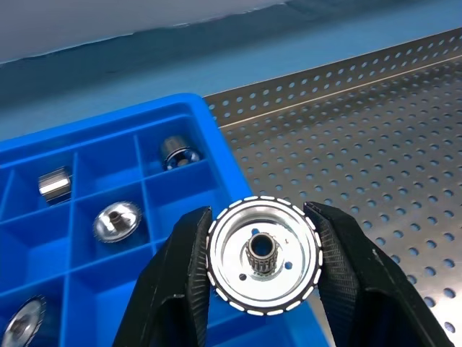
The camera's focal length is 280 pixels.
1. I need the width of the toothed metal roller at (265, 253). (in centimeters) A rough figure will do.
3 cm
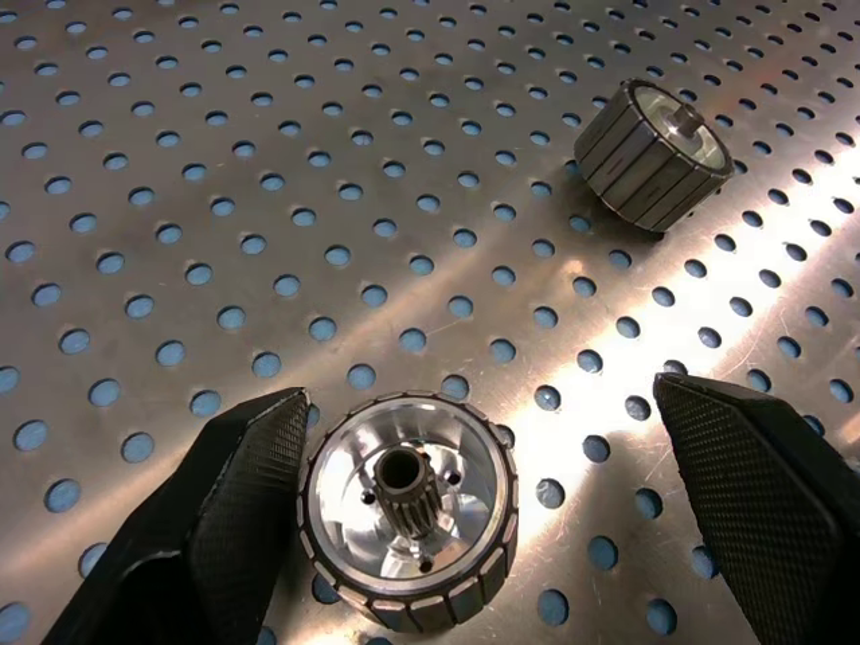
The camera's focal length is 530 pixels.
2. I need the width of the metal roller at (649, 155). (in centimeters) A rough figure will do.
3 cm
